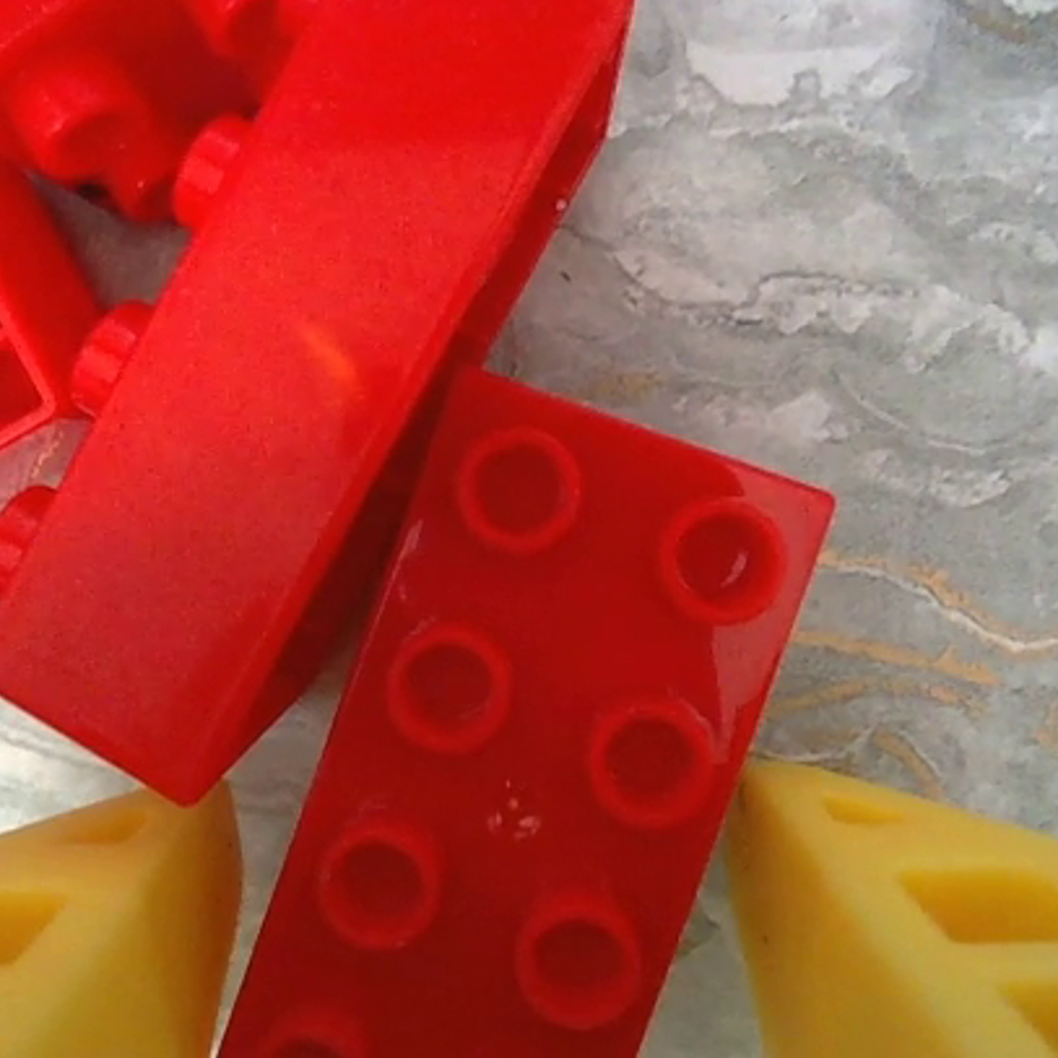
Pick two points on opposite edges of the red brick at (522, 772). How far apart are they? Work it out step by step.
Real size ≈ 3.0 cm
Endpoints: (342, 709), (715, 841)
Size in the image = sqrt((715 - 342)^2 + (841 - 709)^2) = 396 px
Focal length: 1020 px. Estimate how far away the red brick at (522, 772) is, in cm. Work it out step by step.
Distance from the camera = focal length * real size / size in the image = 1020 * 3.0 / 396 = 7.7 cm
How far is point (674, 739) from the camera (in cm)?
7.6
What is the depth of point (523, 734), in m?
0.076
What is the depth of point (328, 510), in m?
0.068
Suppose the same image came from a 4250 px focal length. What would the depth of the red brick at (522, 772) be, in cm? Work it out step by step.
Distance from the camera = focal length * real size / size in the image = 4250 * 3.0 / 396 = 32.2 cm
